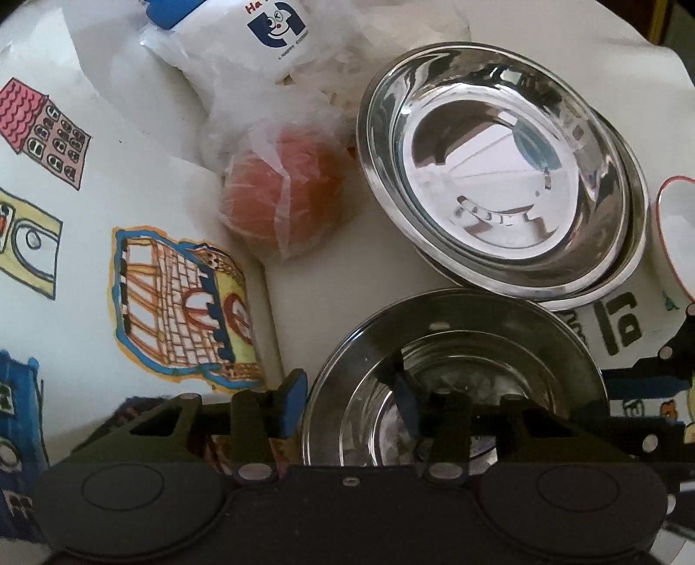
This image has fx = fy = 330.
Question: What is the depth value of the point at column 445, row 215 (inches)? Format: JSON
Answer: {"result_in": 6.3}

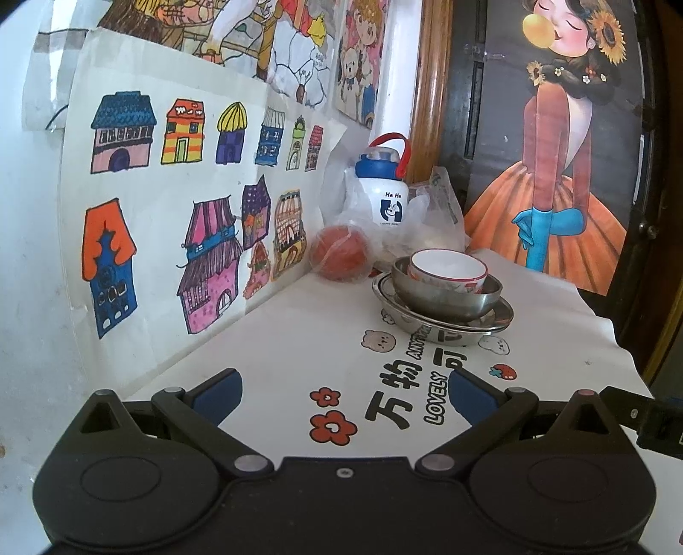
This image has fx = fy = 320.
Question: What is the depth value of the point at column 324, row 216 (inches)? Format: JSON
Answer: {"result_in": 18.6}

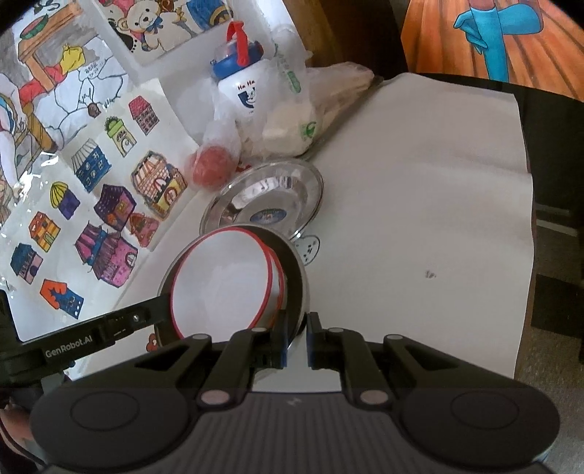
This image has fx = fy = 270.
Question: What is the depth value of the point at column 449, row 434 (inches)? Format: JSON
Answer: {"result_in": 1.5}

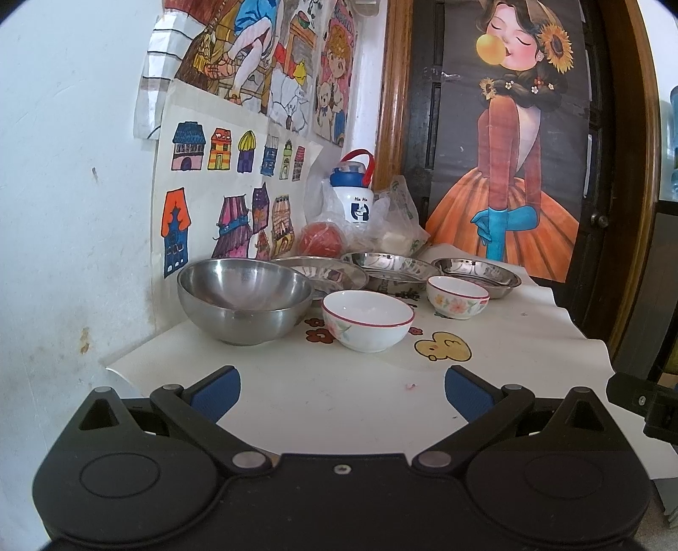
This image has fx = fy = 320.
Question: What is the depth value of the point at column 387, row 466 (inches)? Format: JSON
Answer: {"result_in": 2.2}

